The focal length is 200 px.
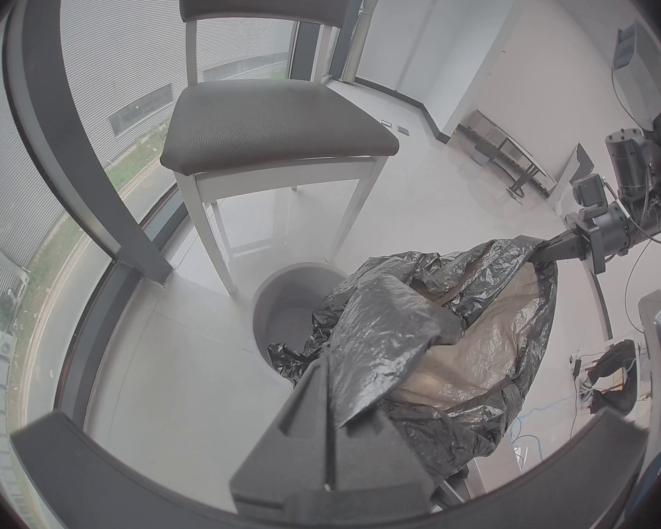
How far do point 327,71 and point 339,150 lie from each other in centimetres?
279.9

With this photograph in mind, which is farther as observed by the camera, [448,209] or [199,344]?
[448,209]

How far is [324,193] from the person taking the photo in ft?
2.77

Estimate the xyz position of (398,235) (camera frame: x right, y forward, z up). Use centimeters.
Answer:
(29.6, 83.4, 12.5)

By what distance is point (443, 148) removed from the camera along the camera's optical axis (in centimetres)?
164.7

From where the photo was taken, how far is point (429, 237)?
2.891ft

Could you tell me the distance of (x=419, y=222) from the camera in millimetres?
920

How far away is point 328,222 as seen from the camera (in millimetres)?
766

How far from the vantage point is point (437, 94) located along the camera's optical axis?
1.87m

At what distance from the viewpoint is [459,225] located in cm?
101.7

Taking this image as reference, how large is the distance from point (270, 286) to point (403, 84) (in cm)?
338.1

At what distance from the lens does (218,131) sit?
201 millimetres

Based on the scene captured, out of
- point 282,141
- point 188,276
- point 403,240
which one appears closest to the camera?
point 282,141

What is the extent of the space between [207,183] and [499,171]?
320.9 cm

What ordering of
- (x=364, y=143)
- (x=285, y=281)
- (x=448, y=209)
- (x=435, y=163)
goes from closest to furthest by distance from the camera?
1. (x=364, y=143)
2. (x=285, y=281)
3. (x=448, y=209)
4. (x=435, y=163)

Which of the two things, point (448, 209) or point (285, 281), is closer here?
point (285, 281)

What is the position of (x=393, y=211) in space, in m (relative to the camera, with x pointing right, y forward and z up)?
(0.298, 0.904, 0.247)

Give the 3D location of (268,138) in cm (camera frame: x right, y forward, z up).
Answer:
(-7.8, 21.7, 15.8)

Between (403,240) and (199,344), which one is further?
(403,240)

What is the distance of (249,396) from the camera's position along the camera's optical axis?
430 mm

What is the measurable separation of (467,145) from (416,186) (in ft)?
6.21

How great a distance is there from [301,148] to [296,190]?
0.61 m

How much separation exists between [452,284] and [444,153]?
1.99 meters
